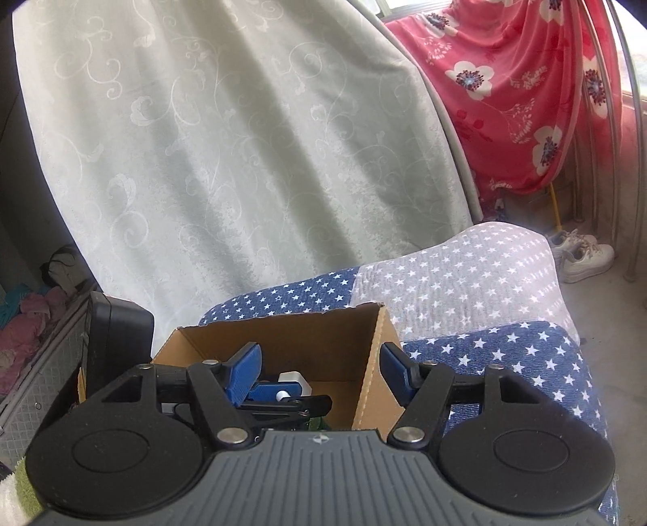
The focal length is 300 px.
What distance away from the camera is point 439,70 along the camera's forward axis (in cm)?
98.8

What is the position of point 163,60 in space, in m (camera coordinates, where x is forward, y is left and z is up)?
(0.452, 0.331, 0.451)

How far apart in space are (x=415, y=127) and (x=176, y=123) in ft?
2.364

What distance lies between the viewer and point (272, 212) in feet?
2.881

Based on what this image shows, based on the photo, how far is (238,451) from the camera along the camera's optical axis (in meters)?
0.052

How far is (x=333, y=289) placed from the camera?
1.648 ft

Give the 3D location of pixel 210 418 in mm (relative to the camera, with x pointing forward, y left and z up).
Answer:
(61, 26, -33)

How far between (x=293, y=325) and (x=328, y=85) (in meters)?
0.831

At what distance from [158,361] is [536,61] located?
1.276 m

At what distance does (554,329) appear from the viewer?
10.15 inches

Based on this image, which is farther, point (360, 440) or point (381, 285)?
point (381, 285)

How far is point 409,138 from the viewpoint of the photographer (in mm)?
890

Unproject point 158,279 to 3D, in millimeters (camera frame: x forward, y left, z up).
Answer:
(534, 320, -10)

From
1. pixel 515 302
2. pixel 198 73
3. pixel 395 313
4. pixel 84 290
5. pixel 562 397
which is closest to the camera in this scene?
pixel 562 397

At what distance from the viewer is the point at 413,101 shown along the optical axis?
0.820 metres

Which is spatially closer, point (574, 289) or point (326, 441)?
point (326, 441)

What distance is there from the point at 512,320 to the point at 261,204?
2.336 ft

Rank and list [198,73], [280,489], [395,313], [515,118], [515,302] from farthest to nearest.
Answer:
[515,118] → [198,73] → [395,313] → [515,302] → [280,489]

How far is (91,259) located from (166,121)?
314 millimetres

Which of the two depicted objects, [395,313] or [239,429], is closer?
[239,429]

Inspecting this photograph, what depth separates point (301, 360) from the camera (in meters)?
0.341

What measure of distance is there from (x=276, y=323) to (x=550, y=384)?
0.949ft

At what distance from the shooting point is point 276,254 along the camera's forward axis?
0.815 metres
